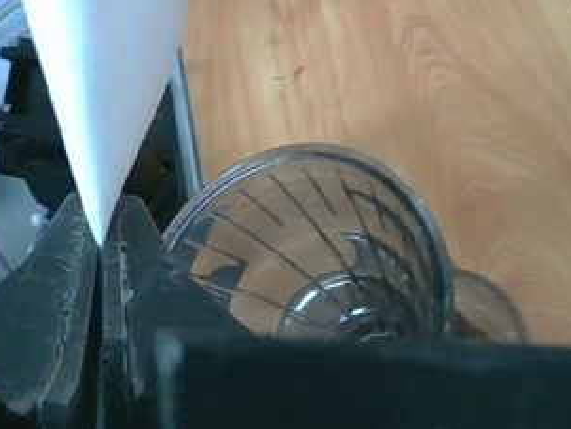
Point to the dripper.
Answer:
(313, 234)

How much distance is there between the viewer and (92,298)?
0.096 m

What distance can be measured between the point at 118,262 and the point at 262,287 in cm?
19.0

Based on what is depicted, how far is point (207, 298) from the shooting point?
9.7 cm

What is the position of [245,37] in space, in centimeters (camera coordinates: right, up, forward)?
(-3.0, 13.1, 60.0)

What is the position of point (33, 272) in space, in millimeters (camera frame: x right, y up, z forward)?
(-32, -7, 100)

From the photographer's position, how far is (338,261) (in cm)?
28.7

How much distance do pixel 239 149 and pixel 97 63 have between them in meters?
0.454

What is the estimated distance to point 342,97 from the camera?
0.534 meters

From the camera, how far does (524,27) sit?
48.8cm

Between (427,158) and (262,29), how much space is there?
175mm

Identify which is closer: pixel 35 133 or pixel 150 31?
pixel 150 31

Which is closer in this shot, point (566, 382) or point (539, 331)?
point (566, 382)

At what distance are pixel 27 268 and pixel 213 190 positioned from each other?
6.90 inches

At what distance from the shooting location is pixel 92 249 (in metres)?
0.111

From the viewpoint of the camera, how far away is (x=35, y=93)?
46.0 centimetres

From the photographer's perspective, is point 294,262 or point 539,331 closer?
point 294,262

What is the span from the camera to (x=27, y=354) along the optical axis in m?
0.076
